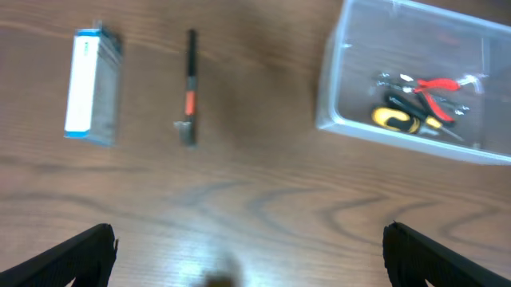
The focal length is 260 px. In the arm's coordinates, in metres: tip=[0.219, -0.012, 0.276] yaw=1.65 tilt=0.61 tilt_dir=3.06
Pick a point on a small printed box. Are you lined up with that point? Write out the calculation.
Small printed box: at (91, 115)
Where the gripper would land if lowered vertically: (234, 196)
Gap right in the picture ~ -0.173 m
Gap up in the picture ~ 0.096 m
Picture right, in the arm's axes = (cos(yaw), sin(yaw)) = (cos(1.65), sin(1.65)) = (-0.079, 0.997)
Picture up, in the arm's axes = (-sin(yaw), cos(yaw)) = (-0.997, -0.079)
Move = gap right * picture right + gap up * picture up = -0.173 * (-0.079, 0.997) + 0.096 * (-0.997, -0.079) = (-0.082, -0.180) m
New position = tip + move = (0.219, -0.012) + (-0.082, -0.180) = (0.137, -0.192) m
Length of the move = sqrt((-0.082)**2 + (-0.180)**2) = 0.198 m
Lined up (within 0.02 m)? 0.198 >= 0.02, so no
